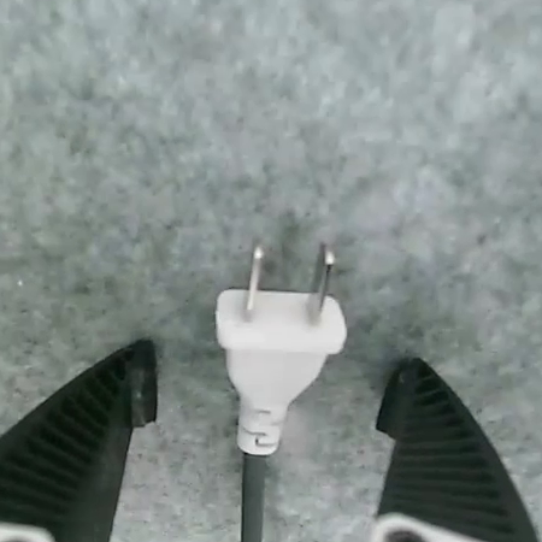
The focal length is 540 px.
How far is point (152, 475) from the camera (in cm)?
13.6
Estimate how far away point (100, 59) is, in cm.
9.4
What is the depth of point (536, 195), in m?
0.102
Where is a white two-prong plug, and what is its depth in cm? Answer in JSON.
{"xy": [280, 330], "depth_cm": 10.2}
